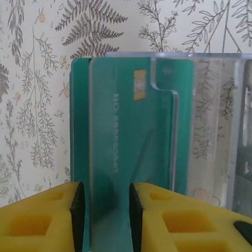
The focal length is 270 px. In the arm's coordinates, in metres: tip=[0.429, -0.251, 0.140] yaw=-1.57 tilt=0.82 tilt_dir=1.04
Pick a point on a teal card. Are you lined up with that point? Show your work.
Teal card: at (116, 131)
Going straight down, the gripper lands at: (110, 192)
Gap right in the image ≈ 0.000 m
Gap up in the image ≈ 0.022 m
Image right, in the arm's axes = (cos(yaw), sin(yaw)) = (cos(-1.57), sin(-1.57)) = (0.001, -1.000)
Image up, in the arm's axes = (-sin(yaw), cos(yaw)) = (1.000, 0.001)
Move = gap right * image right + gap up * image up = 0.000 * (0.001, -1.000) + 0.022 * (1.000, 0.001) = (0.022, 0.000) m
Goal = tip + move = (0.429, -0.251) + (0.022, 0.000) = (0.451, -0.251) m
Distance to move = sqrt(0.022^2 + 0.000^2) = 0.022 m
Lined up (within 0.02 m)? 0.022 >= 0.02, so no
